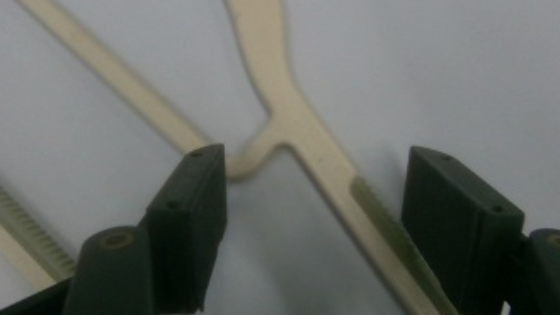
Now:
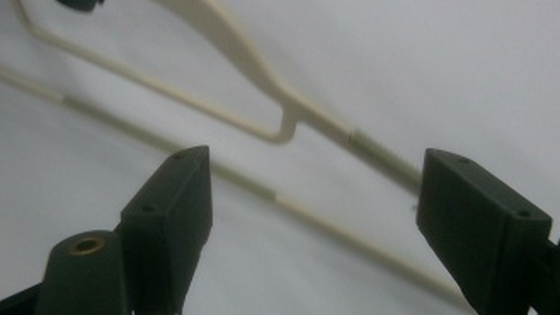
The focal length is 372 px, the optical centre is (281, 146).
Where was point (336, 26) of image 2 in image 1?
out of view
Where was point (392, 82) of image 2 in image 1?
[352, 52]
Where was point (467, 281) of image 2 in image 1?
on the gripper
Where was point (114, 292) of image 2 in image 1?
on the gripper
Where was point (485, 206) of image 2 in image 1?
on the gripper
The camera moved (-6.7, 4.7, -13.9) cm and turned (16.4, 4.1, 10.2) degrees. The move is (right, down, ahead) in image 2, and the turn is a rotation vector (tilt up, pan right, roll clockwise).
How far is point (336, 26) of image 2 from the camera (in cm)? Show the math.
In image 1: out of view, so can't triangulate
Estimated depth ≈ 28.5 cm
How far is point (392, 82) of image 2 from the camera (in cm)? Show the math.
In image 1: (352, 52)
Lens distortion: small
Without the rotation = (352, 52) rotated by (-16.4, -4.1, -10.2) degrees = (315, 152)
Parallax in x = 315 - 392 = -77 px
Pixels from centre = 315 - 281 = 34 px
Depth = (focal length × move right - pixels from centre × move ahead) / parallax = (372 × (-6.7) - 34 × (-13.9)) / (-77) = (-2492.4 - (-472.6)) / (-77) = -2019.8 / (-77) = 26.2 cm
